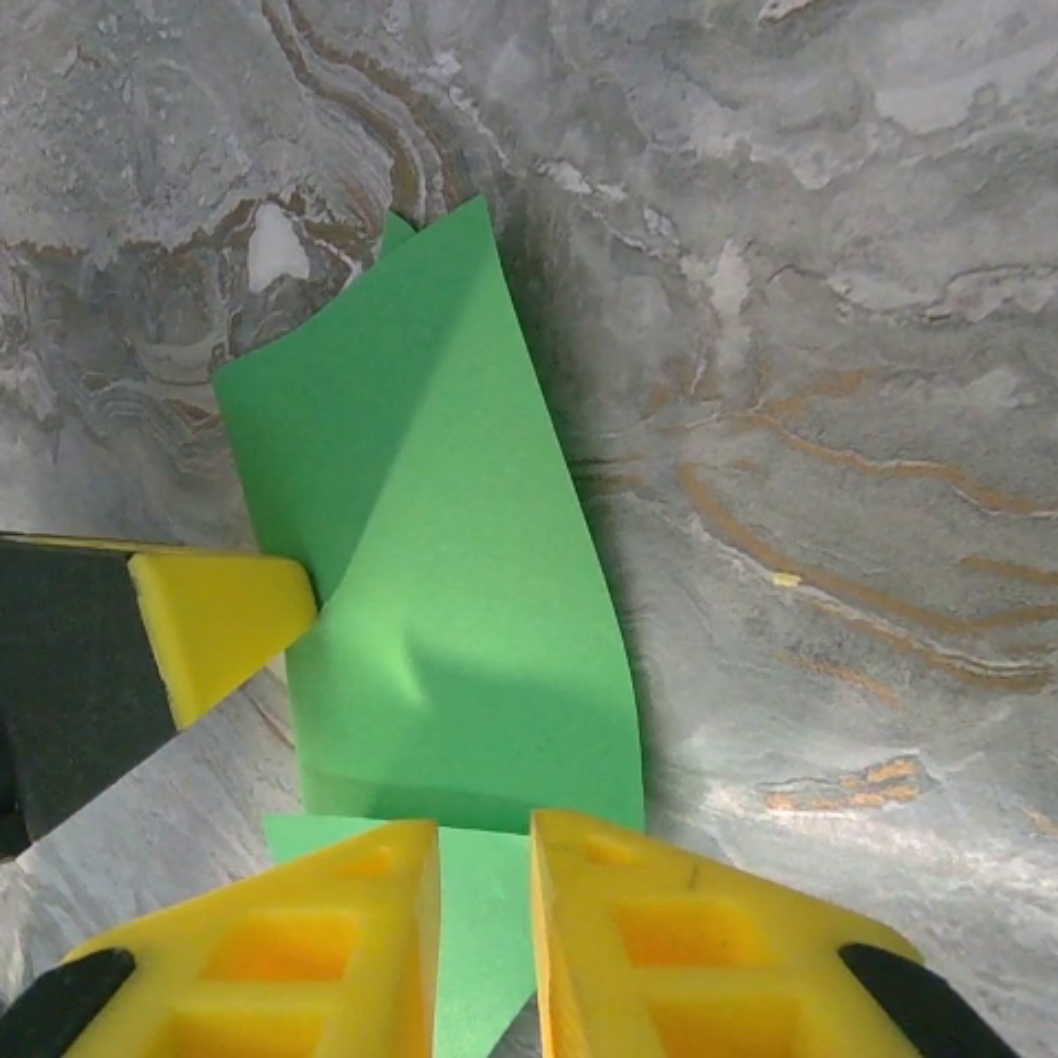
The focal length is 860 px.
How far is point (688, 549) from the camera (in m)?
0.129
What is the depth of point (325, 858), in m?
0.079
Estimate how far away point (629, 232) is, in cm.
12.7
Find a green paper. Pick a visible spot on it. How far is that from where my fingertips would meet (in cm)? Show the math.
Where the fingertips would meet: at (486, 855), depth ≈ 9.3 cm
Green paper: at (461, 673), depth ≈ 16.0 cm
Forward = object depth - fingertip depth = 16.0 - 9.3 = 6.7 cm
Right of the fingertips ≈ -0.4 cm
Down from the fingertips ≈ -0.9 cm
Total distance = √(forward² + right² + down²) = √(6.7² + (-0.4)² + (-0.9)²) = 6.8 cm
